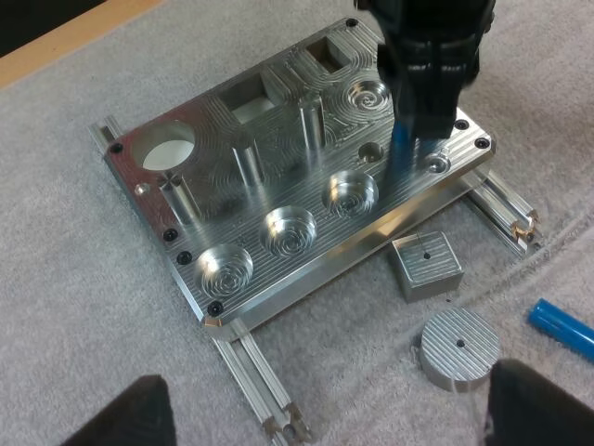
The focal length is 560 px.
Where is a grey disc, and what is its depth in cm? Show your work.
Pixel: (458, 355)
Opposite edges: (455, 390), (463, 309)
Size in pixels = √((463 − 455)² + (390 − 309)²) = 81 px
True size ≈ 5.3 cm
Distance from the camera = focal length × true size / size in pixels = 560 × 5.3 / 81 = 36.6 cm
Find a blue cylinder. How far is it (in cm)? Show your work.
Pixel: (545, 316)
Opposite edges: (559, 340), (573, 318)
Size in pixels = √((573 − 559)² + (340 − 318)²) = 26 px
True size ≈ 1.8 cm
Distance from the camera = focal length × true size / size in pixels = 560 × 1.8 / 26 = 38.8 cm
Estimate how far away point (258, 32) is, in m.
0.58
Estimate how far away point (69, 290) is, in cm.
44.9
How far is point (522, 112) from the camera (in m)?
0.49
